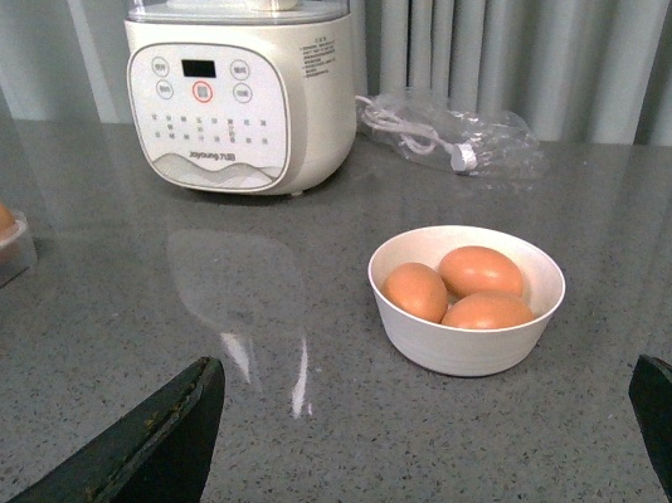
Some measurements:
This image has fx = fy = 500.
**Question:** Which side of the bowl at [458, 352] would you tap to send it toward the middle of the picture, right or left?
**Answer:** Right.

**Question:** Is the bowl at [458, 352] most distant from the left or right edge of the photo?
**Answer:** Left.

